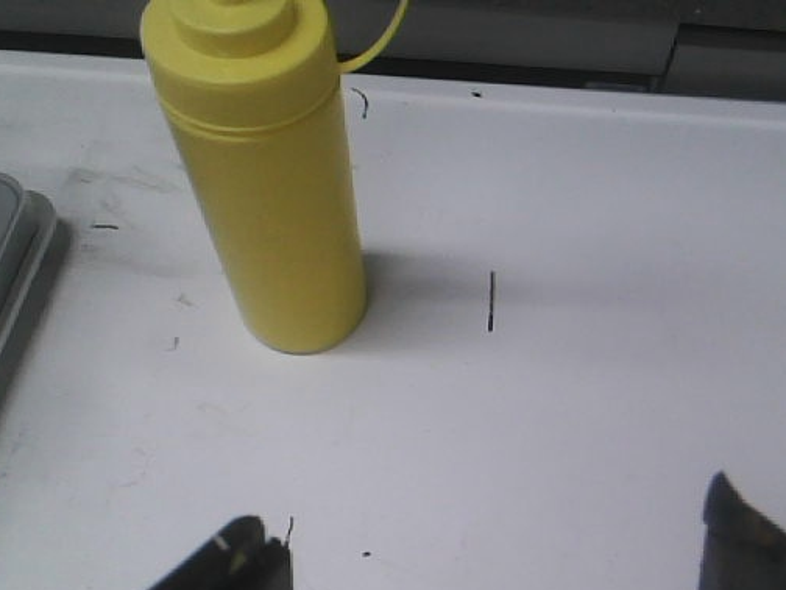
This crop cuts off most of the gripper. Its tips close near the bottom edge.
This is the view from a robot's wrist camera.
> Distance, please: fingertips to the seasoning at pixel column 262, row 172. Measure in m.
0.189
